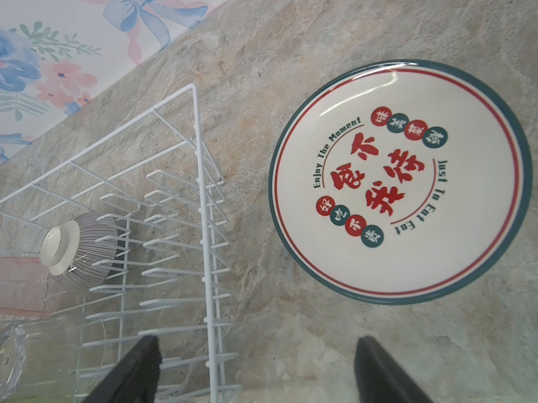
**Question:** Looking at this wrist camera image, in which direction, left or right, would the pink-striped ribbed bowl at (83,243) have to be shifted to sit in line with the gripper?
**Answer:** right

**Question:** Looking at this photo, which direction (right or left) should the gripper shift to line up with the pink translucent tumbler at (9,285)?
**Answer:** left

